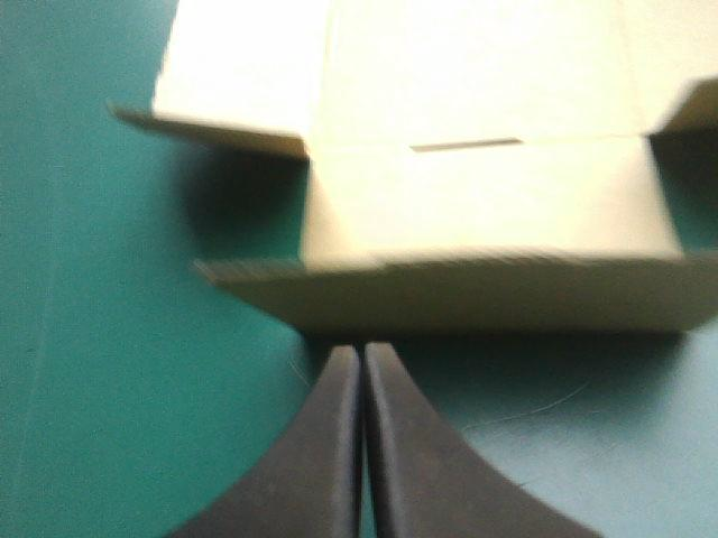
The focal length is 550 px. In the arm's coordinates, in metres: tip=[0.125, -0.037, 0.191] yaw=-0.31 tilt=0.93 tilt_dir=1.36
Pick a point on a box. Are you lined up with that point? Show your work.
Box: pixel (482, 140)
Spot straight below the gripper: (402, 483)
Gap right in the image ≈ 0.057 m
Gap up in the image ≈ 0.170 m
Image right, in the arm's axes = (cos(yaw), sin(yaw)) = (cos(-0.31), sin(-0.31)) = (0.952, -0.305)
Image up, in the arm's axes = (-sin(yaw), cos(yaw)) = (0.305, 0.952)
Move = gap right · image right + gap up · image up = 0.057 · (0.952, -0.305) + 0.170 · (0.305, 0.952) = (0.106, 0.144) m
Goal = tip + move = (0.125, -0.037) + (0.106, 0.144) = (0.231, 0.107) m
Length of the move = √(0.106² + 0.144²) = 0.179 m
Lined up (within 0.02 m)? 0.179 ≥ 0.02, so no
